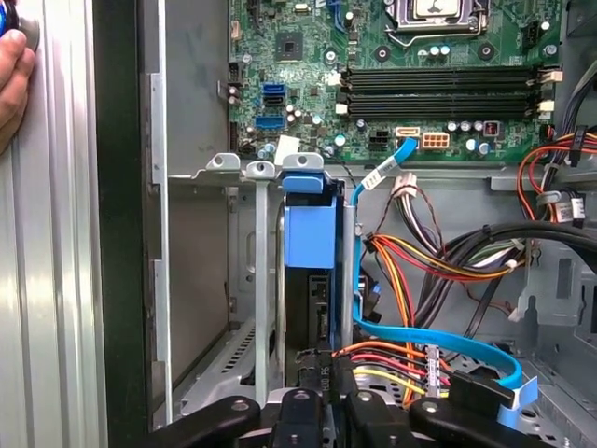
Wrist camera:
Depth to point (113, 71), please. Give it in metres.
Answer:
around 0.146 metres
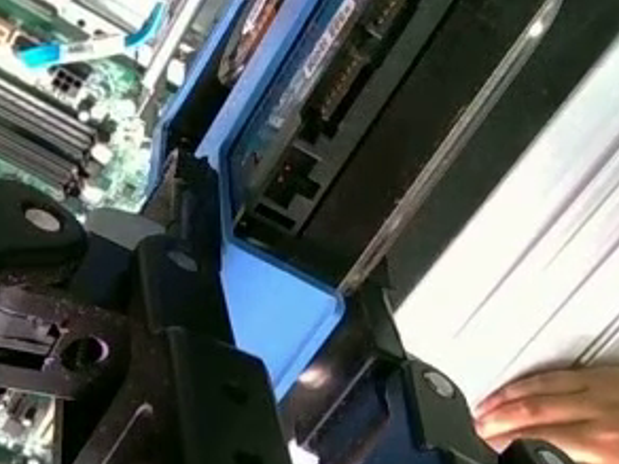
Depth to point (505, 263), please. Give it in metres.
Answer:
around 0.473 metres
